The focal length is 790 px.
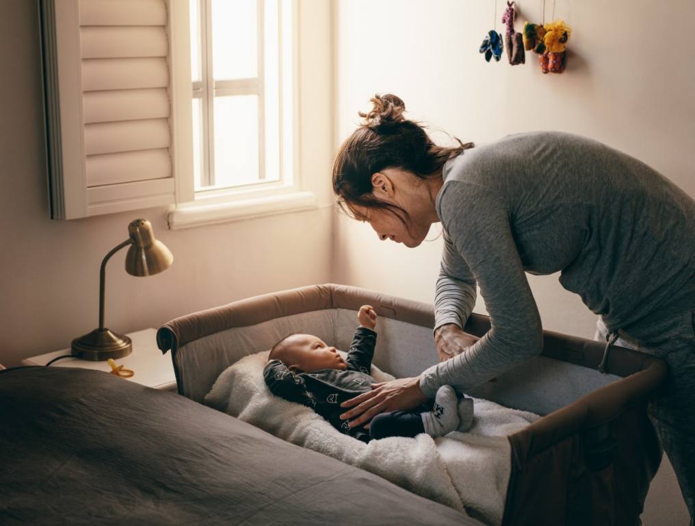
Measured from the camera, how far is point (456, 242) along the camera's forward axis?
4.51 feet

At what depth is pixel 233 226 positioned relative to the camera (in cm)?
271

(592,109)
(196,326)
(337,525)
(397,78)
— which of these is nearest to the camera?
(337,525)

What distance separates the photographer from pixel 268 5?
2811 mm

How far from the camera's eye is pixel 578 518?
54.4 inches

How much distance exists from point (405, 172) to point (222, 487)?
67 centimetres

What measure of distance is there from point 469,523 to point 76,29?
1613mm

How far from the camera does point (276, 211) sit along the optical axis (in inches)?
111

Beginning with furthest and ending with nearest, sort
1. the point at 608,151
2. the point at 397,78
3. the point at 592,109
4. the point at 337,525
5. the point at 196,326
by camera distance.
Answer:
the point at 397,78 → the point at 592,109 → the point at 196,326 → the point at 608,151 → the point at 337,525

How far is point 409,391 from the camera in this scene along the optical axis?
1623 mm

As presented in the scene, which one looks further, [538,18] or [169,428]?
[538,18]

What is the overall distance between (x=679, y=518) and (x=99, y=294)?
5.76ft

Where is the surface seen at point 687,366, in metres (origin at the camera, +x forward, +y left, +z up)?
(1.52, -0.65, -0.20)

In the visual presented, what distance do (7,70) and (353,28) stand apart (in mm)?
1234

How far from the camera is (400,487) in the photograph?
142cm

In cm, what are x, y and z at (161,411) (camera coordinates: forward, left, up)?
(159, 37, -30)

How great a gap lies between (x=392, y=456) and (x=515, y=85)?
131cm

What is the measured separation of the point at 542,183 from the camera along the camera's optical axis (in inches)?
54.9

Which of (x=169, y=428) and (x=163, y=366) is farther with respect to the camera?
(x=163, y=366)

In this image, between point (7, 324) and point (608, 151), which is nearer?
point (608, 151)

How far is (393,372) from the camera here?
2.08 meters

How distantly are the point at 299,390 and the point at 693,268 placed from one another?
33.7 inches

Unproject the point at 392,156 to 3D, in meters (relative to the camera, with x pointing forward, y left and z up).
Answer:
(1.53, -0.09, 0.21)
